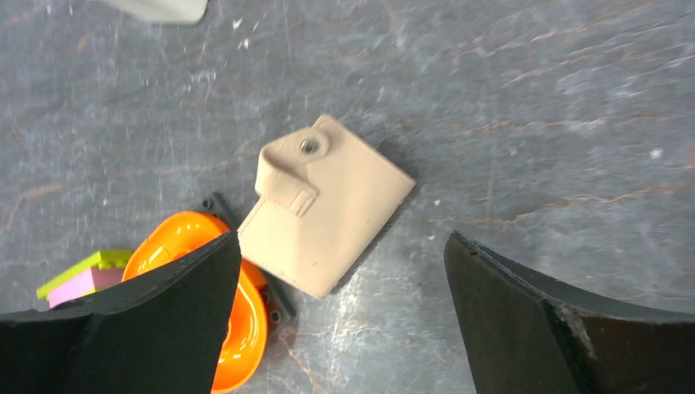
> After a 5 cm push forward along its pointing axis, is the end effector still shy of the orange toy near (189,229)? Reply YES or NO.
YES
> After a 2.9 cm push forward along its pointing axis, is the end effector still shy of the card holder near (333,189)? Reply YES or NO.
YES
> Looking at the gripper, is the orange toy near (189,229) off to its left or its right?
Relative to my fingers, the orange toy near (189,229) is on my left.
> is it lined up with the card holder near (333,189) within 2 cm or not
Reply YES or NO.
NO
